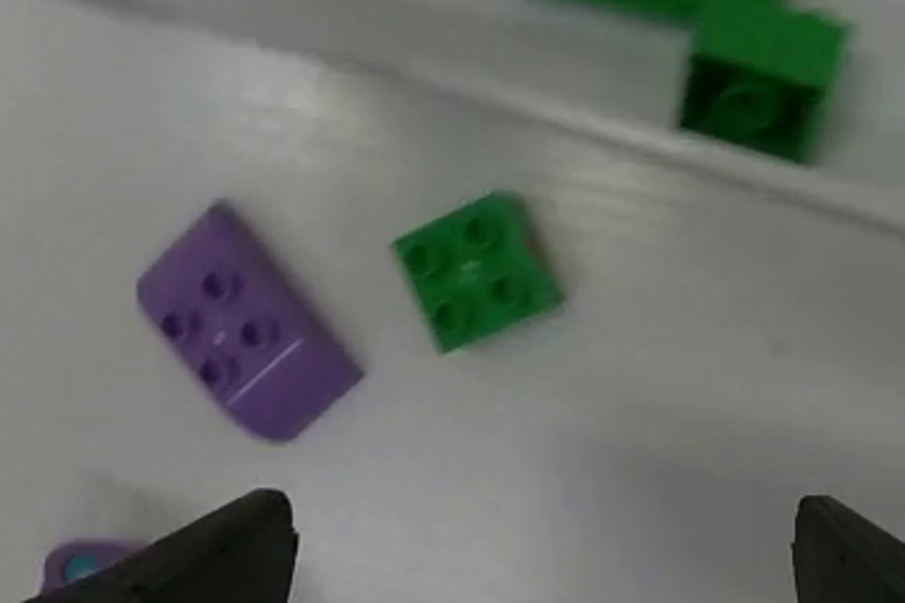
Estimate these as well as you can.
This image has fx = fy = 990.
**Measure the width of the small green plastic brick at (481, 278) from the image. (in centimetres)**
3.3 centimetres

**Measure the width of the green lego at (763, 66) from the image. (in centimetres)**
2.9 centimetres

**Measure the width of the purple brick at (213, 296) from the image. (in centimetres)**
3.4 centimetres

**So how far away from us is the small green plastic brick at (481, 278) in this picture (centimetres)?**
24.4 centimetres

